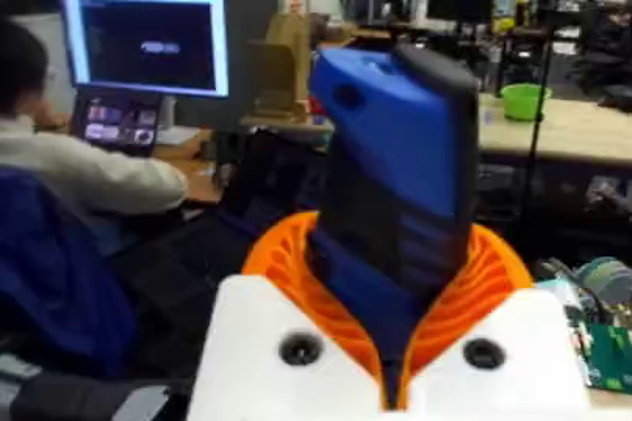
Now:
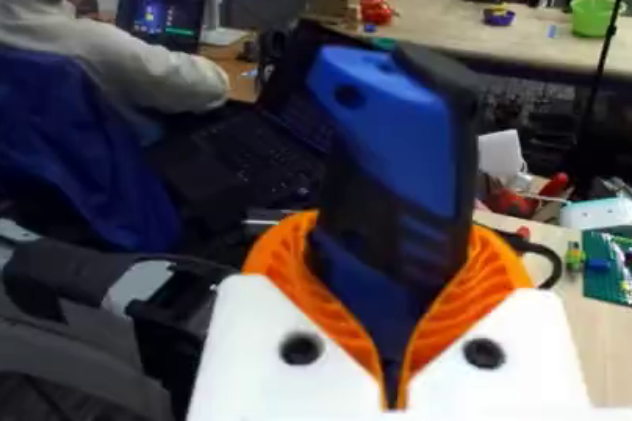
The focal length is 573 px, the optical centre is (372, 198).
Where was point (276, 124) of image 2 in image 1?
[238, 228]
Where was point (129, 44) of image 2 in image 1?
[88, 155]
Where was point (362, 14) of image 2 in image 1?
[310, 108]
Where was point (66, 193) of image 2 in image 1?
[22, 302]
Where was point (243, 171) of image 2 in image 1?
[208, 276]
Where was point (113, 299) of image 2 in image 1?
out of view
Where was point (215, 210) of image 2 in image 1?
[182, 317]
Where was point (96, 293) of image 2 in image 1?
out of view
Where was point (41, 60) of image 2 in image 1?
[0, 173]
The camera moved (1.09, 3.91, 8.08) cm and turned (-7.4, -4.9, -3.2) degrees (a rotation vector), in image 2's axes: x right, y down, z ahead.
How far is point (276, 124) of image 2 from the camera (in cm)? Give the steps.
Match in image 1: (238, 228)
Lens distortion: small
Without the rotation = (238, 228) rotated by (7.4, 4.9, 3.2) degrees = (289, 148)
Shift in y = 148 - 124 = 24 px
Pixels from centre = 148 - 198 = -50 px
Depth = (focal length × move down - pixels from centre × move ahead) / shift = (573 × 3.91 - (-50) × 8.08) / 24 = (2240.43 - (-404)) / 24 = 2644.43 / 24 = 110.2 cm
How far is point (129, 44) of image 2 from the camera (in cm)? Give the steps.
Match in image 1: (88, 155)
Lens distortion: small
Without the rotation = (88, 155) rotated by (7.4, 4.9, 3.2) degrees = (147, 68)
Shift in y = 68 - 44 = 24 px
Pixels from centre = 68 - 198 = -130 px
Depth = (focal length × move down - pixels from centre × move ahead) / shift = (573 × 3.91 - (-130) × 8.08) / 24 = (2240.43 - (-1050.4)) / 24 = 3290.83 / 24 = 137.1 cm
